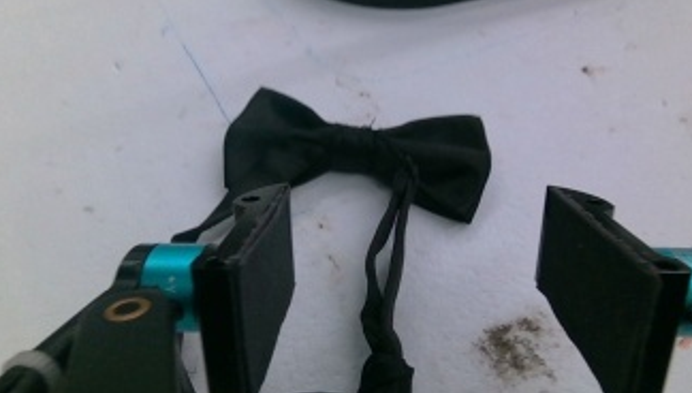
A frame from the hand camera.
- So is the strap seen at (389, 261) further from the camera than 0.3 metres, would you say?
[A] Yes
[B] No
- [B]
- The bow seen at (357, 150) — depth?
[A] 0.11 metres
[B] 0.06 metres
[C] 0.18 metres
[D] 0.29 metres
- [C]
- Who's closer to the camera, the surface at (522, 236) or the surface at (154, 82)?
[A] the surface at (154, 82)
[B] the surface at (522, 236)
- [B]
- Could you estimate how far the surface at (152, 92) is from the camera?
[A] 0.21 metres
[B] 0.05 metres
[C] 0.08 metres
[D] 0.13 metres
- [A]
